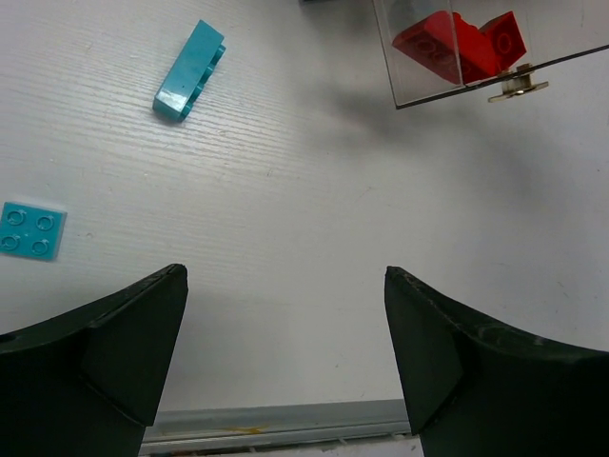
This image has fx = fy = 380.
Prompt: How far left or right should I steer the arm to line up with the red lego near (428, 42)?
[A] right 8.6 cm
[B] left 8.6 cm
Response: A

Prompt: Determine the axial distance between the fingertips and the red lego near (428, 42).
[A] 24.6 cm
[B] 38.5 cm
[C] 15.7 cm
Response: C

